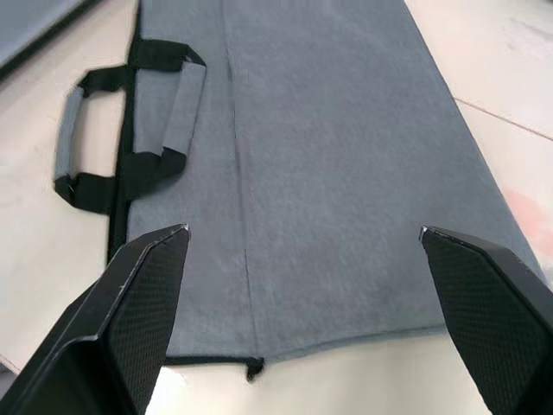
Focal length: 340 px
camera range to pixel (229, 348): 18 centimetres
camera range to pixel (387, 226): 22 centimetres
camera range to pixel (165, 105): 27 centimetres
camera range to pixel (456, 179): 24 centimetres
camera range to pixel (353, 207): 23 centimetres
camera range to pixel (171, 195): 22 centimetres
